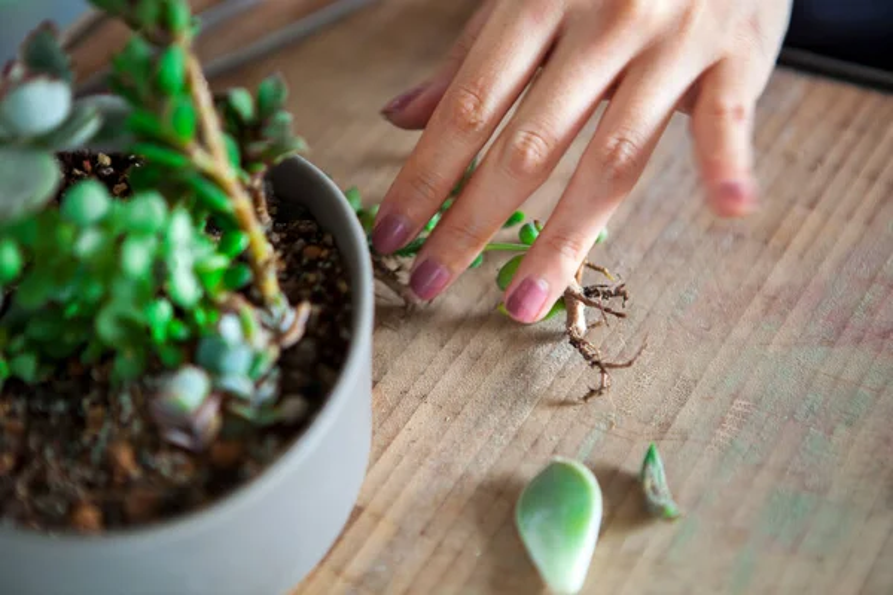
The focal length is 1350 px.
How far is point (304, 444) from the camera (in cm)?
28.6
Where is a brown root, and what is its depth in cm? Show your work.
Pixel: (582, 327)
Endpoints: (587, 262), (602, 394)
Apparent size = √((602 - 587)² + (394 - 262)²) = 133 px
Physical size ≈ 3.6 cm
Distance = focal length × physical size / apparent size = 1350 × 3.6 / 133 = 36.5 cm
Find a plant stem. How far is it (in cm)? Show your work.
Pixel: (234, 191)
Endpoints: (189, 51), (279, 313)
Apparent size = √((279 - 189)² + (313 - 51)²) = 277 px
Physical size ≈ 5.7 cm
Distance = focal length × physical size / apparent size = 1350 × 5.7 / 277 = 27.8 cm
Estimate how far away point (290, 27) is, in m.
0.463
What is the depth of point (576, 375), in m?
0.361
